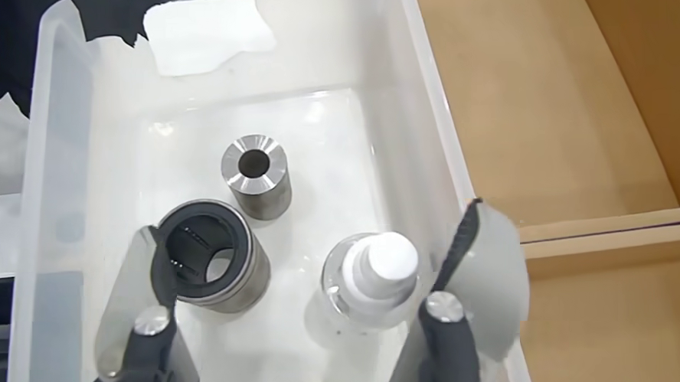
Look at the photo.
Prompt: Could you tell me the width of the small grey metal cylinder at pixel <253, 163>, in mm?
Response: 35 mm

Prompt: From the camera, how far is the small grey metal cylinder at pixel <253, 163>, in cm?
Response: 21 cm

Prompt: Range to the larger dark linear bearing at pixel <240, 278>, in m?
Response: 0.17 m

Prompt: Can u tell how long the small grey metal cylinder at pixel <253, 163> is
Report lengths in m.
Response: 0.05 m

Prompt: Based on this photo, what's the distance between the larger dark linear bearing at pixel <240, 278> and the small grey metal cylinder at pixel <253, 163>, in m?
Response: 0.07 m

